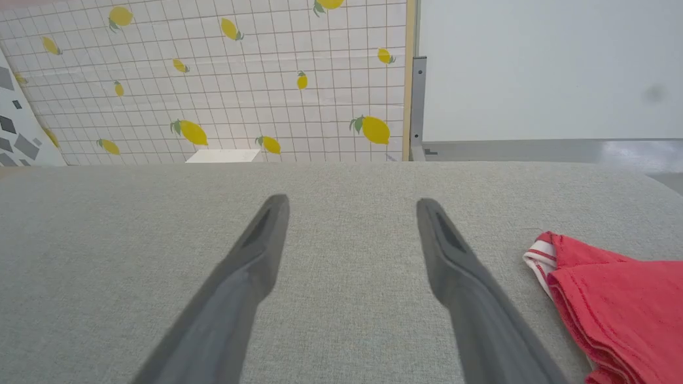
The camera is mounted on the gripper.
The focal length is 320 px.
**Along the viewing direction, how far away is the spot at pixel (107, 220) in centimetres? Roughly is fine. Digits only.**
39

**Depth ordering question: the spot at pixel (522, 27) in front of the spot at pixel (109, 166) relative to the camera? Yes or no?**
No.

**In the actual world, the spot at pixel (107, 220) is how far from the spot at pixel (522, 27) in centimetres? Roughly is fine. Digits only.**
111

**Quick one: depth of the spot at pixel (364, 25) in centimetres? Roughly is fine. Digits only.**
81

